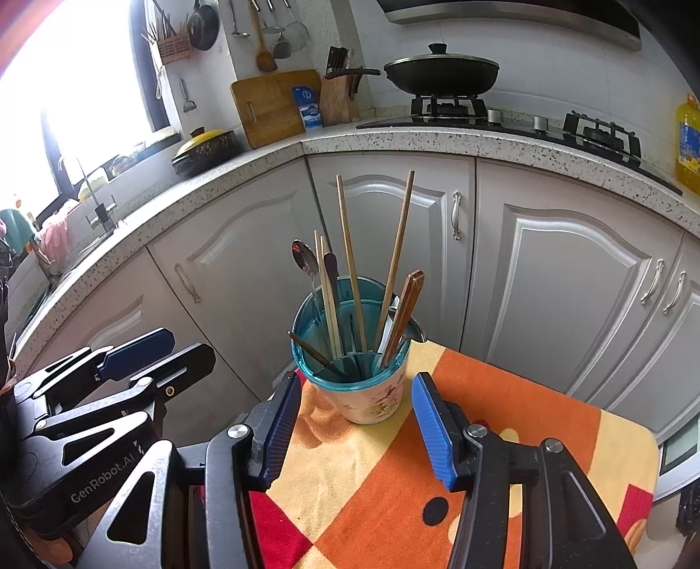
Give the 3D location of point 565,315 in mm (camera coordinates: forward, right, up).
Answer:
(458, 470, -11)

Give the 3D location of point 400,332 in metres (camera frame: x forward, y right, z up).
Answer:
(0.200, 0.036, -0.016)

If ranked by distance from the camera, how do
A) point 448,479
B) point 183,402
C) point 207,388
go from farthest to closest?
point 207,388
point 183,402
point 448,479

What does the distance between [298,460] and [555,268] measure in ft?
1.824

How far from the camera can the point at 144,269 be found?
1.404ft

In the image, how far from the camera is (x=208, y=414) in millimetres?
667

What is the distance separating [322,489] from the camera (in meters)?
0.263

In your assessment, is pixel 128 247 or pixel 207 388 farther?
pixel 207 388

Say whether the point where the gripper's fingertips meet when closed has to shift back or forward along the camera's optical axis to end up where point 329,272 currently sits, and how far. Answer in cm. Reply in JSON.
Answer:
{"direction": "forward", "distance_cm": 15.9}

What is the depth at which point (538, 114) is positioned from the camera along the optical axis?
0.555 meters

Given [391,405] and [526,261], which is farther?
[526,261]

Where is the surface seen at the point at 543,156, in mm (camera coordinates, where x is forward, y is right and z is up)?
(294, 302, 245)

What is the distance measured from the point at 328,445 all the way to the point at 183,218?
507mm

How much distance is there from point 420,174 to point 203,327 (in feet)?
1.979

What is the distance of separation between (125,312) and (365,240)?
632 mm

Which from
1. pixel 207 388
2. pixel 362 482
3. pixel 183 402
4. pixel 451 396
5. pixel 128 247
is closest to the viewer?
pixel 362 482

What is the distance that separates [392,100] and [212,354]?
3.885 ft

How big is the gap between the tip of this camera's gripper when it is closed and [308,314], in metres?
0.177

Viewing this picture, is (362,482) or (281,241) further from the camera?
(281,241)

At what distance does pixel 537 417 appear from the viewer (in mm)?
265

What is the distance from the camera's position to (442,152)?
425 millimetres

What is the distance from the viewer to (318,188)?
0.703m

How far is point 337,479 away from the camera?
27.0 cm

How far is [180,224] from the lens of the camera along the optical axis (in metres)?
0.457

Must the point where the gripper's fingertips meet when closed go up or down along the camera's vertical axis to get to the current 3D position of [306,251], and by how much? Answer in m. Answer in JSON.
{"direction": "up", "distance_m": 0.098}

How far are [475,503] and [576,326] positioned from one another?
62.3 centimetres

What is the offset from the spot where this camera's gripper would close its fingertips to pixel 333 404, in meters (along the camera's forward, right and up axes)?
(0.158, -0.023, -0.067)
